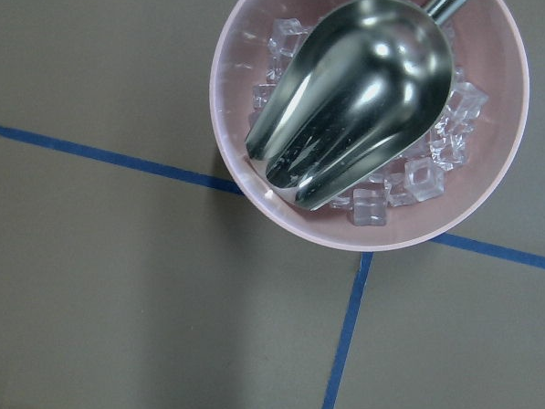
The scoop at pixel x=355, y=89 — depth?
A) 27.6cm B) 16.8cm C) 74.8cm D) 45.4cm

A)

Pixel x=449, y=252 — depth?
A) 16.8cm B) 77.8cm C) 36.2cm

C)

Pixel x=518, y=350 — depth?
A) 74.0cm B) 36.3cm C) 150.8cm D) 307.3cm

B)

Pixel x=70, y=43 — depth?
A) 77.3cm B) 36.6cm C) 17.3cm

B)

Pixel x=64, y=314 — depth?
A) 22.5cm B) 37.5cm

B)

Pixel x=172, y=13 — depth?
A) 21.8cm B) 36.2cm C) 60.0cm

B)

